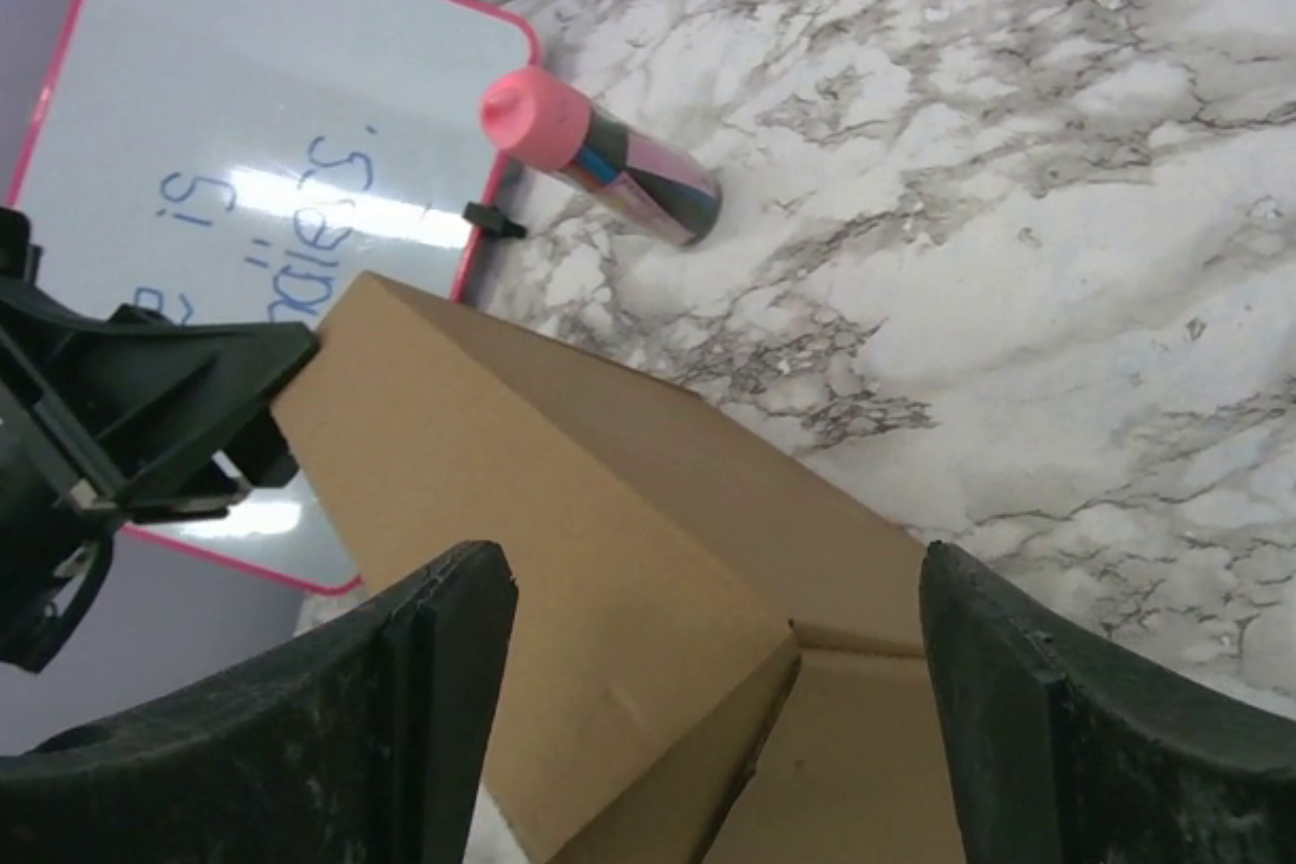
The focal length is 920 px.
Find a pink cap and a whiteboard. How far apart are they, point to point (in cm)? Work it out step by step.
Pink cap: pixel (530, 111), depth: about 41.2 cm
Whiteboard: pixel (261, 162), depth: about 61.6 cm
Gap in the image plane: about 23.4 cm
Depth gap = 61.6 - 41.2 = 20.4 cm
Straight-line distance = sqrt(gap in the image plane^2 + depth gap^2) = sqrt(23.4^2 + 20.4^2) = 31.0 cm
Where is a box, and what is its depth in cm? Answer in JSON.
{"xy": [716, 761], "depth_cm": 16.9}
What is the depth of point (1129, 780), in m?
0.067
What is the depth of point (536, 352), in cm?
32.9
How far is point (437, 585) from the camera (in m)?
0.119
